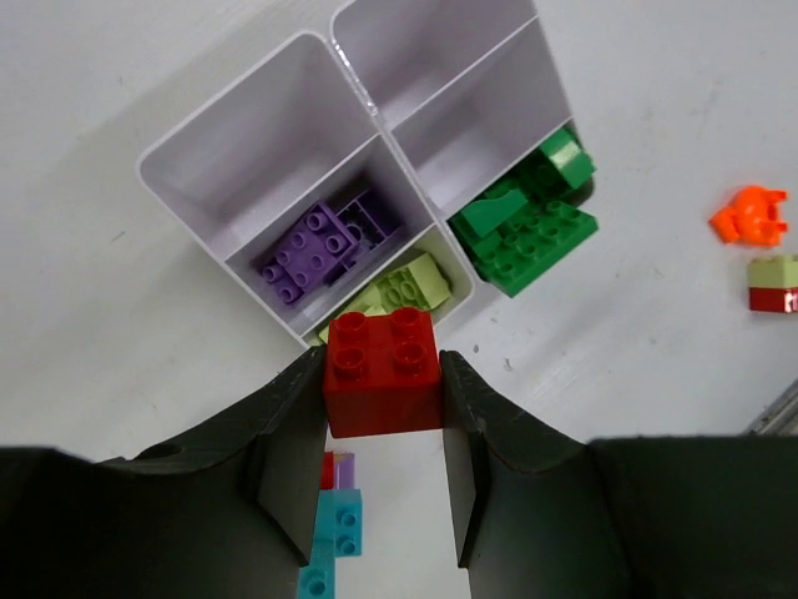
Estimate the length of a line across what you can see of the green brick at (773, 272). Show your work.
Real size ≈ 2.4 cm
Opposite edges: (773, 256), (773, 287)
Apparent size = 287 - 256 = 31 px
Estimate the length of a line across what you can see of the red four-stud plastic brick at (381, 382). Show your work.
Real size ≈ 3.4 cm
Opposite edges: (376, 317), (386, 433)
Apparent size = sqrt((386 - 376)^2 + (433 - 317)^2) = 116 px
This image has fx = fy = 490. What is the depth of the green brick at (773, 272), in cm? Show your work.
Depth = focal length * real size / apparent size = 490 * 2.4 / 31 = 37.9 cm
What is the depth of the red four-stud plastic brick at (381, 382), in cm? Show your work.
Depth = focal length * real size / apparent size = 490 * 3.4 / 116 = 14.4 cm
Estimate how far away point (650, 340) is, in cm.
38.1
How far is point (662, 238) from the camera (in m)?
0.38
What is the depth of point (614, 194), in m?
0.37
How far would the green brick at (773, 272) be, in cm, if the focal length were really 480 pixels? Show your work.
Depth = focal length * real size / apparent size = 480 * 2.4 / 31 = 37.2 cm
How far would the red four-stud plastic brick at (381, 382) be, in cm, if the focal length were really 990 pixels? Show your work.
Depth = focal length * real size / apparent size = 990 * 3.4 / 116 = 29.0 cm
